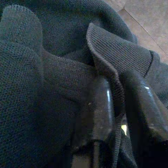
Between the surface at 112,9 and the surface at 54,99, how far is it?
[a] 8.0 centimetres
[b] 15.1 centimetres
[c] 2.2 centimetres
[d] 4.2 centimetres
[a] 8.0 centimetres
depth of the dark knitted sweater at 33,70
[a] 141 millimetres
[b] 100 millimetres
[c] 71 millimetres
[c] 71 millimetres
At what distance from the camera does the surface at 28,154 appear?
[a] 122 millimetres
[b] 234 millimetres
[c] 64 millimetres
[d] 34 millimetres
[c] 64 millimetres
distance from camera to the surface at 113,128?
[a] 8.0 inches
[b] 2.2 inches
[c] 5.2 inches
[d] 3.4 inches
[b] 2.2 inches
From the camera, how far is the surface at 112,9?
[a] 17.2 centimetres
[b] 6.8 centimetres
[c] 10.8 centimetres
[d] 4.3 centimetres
[c] 10.8 centimetres
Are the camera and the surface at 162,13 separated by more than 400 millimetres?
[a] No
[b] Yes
[b] Yes
